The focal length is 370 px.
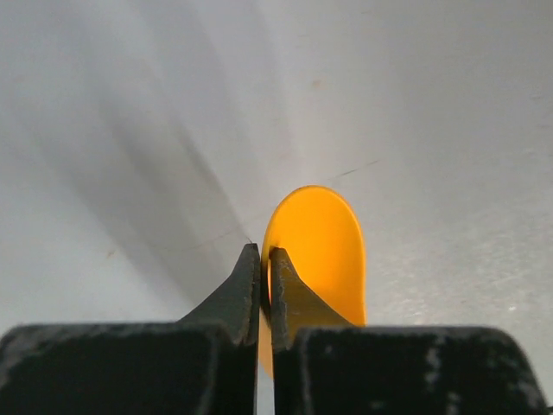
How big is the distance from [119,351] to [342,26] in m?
0.193

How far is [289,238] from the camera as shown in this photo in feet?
0.480

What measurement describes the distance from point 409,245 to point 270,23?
0.167 meters

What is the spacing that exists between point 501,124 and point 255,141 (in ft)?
0.469

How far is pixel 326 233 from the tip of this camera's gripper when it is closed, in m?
0.030

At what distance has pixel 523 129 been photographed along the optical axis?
0.708ft

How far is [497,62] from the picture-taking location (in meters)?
0.198

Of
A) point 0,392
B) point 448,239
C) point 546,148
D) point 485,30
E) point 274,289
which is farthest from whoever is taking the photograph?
point 448,239

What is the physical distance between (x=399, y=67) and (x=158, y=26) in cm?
12.7

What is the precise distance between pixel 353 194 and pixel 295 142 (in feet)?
0.167

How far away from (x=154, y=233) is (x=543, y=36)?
0.816ft

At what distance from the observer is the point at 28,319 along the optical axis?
0.280 metres

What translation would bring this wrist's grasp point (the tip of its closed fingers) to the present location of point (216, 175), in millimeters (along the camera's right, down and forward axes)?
(-33, -38, 76)

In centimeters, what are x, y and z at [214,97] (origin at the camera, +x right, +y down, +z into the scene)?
(-3.4, -6.0, 20.3)

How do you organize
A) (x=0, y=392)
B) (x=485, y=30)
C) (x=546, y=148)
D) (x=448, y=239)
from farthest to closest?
(x=448, y=239), (x=546, y=148), (x=485, y=30), (x=0, y=392)

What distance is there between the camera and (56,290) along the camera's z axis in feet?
0.872

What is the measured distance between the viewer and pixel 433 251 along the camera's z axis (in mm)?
258

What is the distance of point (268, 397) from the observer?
6.9 centimetres

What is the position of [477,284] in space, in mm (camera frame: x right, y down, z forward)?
(148, 57, 274)

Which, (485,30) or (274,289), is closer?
(274,289)

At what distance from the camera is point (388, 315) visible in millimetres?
286

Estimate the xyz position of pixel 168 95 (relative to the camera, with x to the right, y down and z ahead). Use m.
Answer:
(-0.059, -0.061, 0.202)

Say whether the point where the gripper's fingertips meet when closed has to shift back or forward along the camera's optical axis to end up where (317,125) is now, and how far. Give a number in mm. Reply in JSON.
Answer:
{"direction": "forward", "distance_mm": 63}

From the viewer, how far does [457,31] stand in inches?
7.47

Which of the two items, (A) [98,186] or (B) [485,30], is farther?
(A) [98,186]

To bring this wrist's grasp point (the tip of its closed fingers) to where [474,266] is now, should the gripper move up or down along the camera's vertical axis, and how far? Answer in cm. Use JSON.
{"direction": "down", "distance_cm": 2.4}
